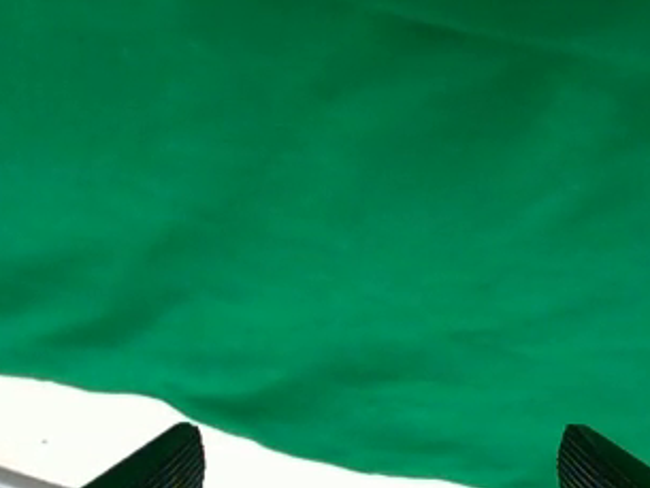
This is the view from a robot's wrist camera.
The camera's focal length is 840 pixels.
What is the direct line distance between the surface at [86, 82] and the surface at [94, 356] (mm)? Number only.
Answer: 83
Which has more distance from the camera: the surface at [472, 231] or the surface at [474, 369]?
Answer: surface at [474, 369]
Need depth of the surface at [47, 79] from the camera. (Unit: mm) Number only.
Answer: 170
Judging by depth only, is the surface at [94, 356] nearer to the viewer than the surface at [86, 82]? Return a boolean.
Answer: False
